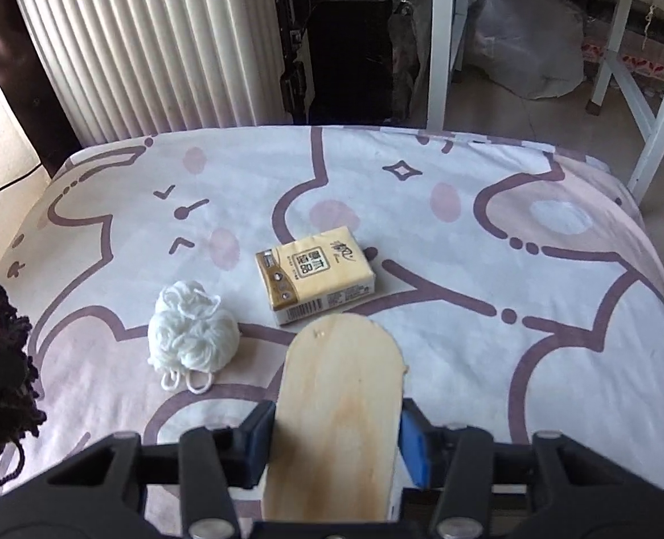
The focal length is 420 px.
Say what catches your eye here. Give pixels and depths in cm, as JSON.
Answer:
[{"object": "rounded light wooden box", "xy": [339, 416], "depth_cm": 12.1}, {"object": "white sheet", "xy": [529, 342], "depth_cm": 27.8}, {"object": "yellow tissue pack", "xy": [316, 274], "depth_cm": 29.8}, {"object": "white ribbed radiator", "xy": [142, 29], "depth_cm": 41.8}]

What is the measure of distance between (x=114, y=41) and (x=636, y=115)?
0.77m

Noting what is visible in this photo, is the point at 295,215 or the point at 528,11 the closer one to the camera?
the point at 295,215

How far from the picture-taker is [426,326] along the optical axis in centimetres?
29.4

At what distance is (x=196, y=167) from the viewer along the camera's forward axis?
0.44 m

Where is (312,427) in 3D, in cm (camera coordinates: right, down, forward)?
(-0.6, 4.7, 12.0)

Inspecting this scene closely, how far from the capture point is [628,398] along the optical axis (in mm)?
240

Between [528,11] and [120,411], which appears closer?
[120,411]

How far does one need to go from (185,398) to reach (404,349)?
0.509ft

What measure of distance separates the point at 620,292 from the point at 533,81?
27.03 inches

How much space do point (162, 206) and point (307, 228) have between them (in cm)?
16.0

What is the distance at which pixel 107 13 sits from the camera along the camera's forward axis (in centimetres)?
39.8

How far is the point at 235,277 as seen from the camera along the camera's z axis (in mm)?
337

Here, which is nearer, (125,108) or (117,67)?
(117,67)

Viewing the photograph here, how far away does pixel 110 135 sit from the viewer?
22.10 inches

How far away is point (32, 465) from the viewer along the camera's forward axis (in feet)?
0.79

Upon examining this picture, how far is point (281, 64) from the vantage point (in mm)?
521

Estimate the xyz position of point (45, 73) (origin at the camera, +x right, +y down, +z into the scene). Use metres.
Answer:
(-0.424, -0.303, 0.478)
